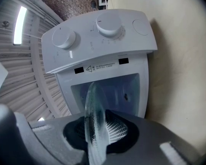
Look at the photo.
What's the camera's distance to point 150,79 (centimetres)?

Looks like 13.5 cm.

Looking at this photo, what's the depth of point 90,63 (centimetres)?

About 11.6 cm.

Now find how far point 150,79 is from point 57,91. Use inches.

Looks like 104.6 in.

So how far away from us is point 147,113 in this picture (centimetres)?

Roughly 16.1 cm from the viewpoint.

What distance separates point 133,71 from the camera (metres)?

Approximately 0.121 m.

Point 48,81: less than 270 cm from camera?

Yes.

